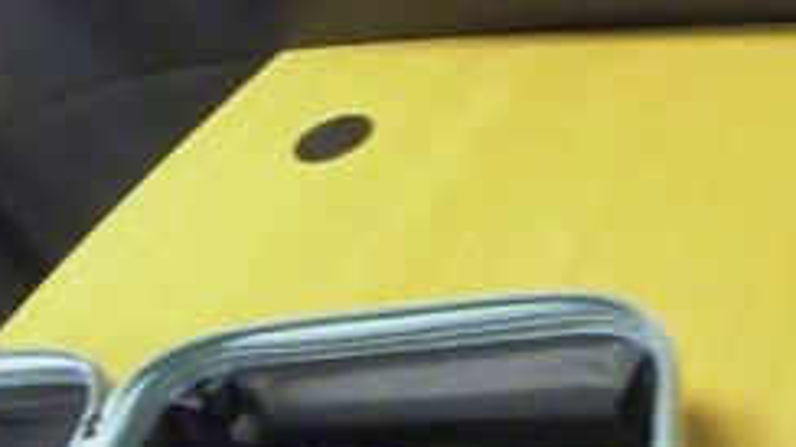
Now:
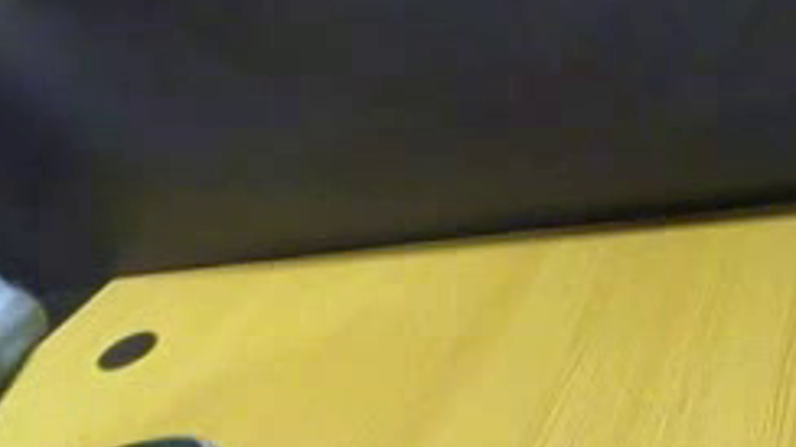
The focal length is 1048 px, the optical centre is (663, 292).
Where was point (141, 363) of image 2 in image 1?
[354, 156]
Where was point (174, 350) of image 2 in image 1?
[399, 141]
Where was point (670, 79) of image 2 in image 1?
out of view
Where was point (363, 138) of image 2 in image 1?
out of view
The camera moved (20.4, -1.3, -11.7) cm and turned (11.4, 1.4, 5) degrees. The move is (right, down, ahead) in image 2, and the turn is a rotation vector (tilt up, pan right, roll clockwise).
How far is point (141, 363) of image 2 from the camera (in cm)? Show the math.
Match in image 1: (354, 156)
Lens distortion: too large to triangulate
Depth ≈ 73.3 cm
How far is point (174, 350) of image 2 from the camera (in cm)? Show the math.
Match in image 1: (399, 141)
Lens distortion: too large to triangulate
Depth ≈ 74.1 cm
